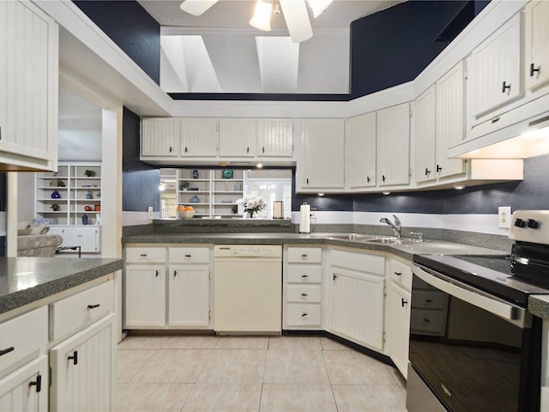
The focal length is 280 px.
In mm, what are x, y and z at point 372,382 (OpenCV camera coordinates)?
(684, 1225, 1893)

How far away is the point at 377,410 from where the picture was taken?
64.0 inches

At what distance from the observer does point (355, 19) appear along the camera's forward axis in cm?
293

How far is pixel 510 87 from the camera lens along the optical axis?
1.30 metres

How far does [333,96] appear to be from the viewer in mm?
2937

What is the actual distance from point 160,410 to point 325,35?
154 inches

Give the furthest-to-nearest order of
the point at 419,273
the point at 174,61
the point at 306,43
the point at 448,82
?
1. the point at 174,61
2. the point at 306,43
3. the point at 448,82
4. the point at 419,273

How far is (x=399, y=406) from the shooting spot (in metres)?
1.65

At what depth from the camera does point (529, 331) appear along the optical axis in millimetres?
816

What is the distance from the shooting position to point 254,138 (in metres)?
2.94

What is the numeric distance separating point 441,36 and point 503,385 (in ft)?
8.26

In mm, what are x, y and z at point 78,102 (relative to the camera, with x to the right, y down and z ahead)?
(-3667, -1940, 5413)

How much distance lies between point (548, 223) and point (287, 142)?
7.28 feet

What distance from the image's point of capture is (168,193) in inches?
130

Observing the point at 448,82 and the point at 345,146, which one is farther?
the point at 345,146

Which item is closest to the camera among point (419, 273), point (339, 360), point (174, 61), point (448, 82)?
point (419, 273)

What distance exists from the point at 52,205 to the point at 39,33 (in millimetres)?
7893

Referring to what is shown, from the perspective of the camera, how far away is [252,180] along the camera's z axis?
3.25 metres

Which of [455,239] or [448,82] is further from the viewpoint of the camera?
[455,239]

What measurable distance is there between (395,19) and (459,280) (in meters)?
2.70

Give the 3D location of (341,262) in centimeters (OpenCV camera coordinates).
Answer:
(59, 50, 241)

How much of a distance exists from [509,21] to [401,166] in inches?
47.2

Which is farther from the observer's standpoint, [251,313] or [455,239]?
[251,313]
